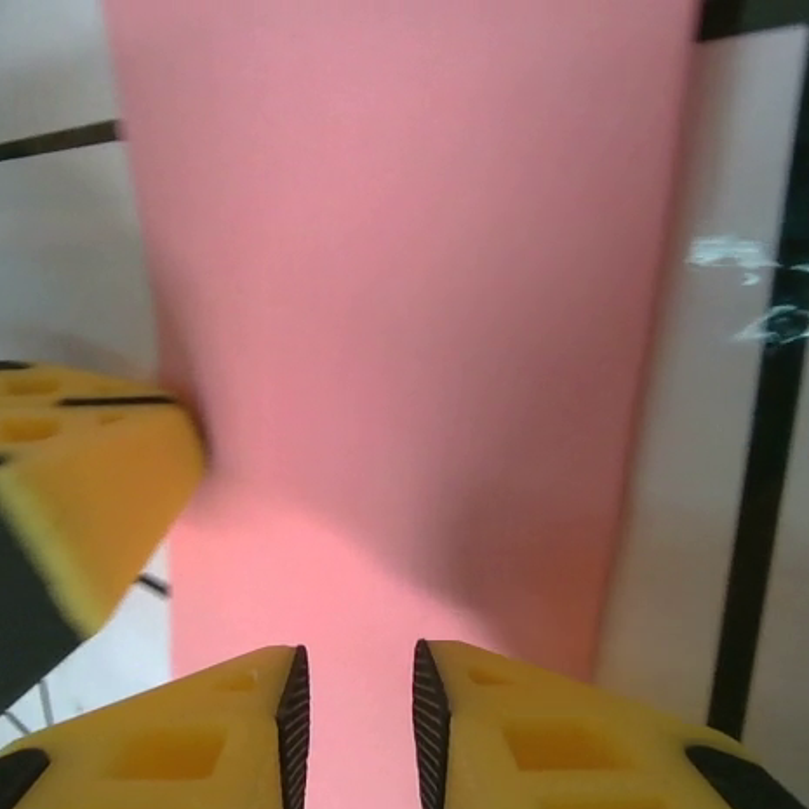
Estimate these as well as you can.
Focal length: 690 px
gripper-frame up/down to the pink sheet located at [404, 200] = 58 mm up.
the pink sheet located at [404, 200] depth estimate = 93 mm.
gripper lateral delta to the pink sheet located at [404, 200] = 6 mm to the right.
